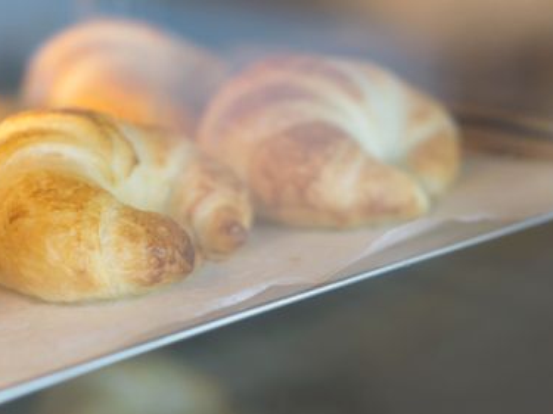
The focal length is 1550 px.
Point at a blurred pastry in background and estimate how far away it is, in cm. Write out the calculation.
Pixel: (332, 140)
Edges: (205, 117), (456, 167)
Apparent span = √((456 - 205)² + (167 - 117)²) = 256 px
True span ≈ 11.2 cm
Depth = focal length × true span / apparent span = 1550 × 11.2 / 256 = 67.8 cm
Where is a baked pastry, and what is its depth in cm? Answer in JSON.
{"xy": [93, 205], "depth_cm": 55.8}
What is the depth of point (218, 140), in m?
0.686
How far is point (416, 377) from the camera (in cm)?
61.3
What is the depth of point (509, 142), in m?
0.757
